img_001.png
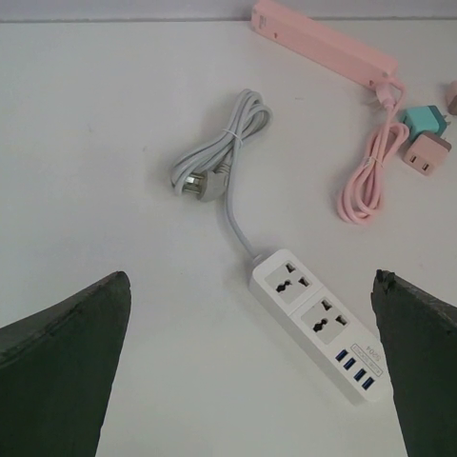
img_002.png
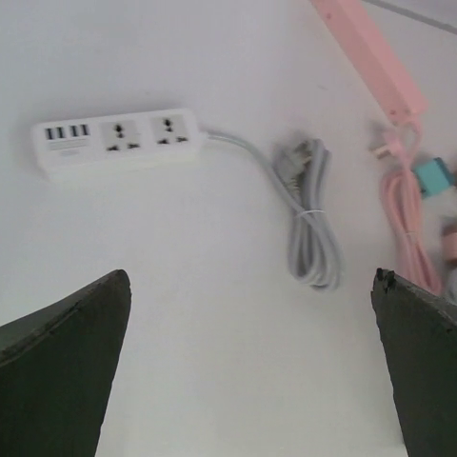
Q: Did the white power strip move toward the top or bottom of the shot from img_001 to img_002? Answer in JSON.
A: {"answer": "top"}
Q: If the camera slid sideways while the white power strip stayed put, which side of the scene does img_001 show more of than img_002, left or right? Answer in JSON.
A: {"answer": "left"}
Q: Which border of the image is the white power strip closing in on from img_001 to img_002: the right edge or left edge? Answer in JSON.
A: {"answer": "left edge"}
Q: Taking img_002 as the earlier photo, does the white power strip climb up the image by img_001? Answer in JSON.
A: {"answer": "no"}
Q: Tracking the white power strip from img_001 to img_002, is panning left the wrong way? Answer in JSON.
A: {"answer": "no"}
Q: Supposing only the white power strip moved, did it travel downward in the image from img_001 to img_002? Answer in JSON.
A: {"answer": "no"}
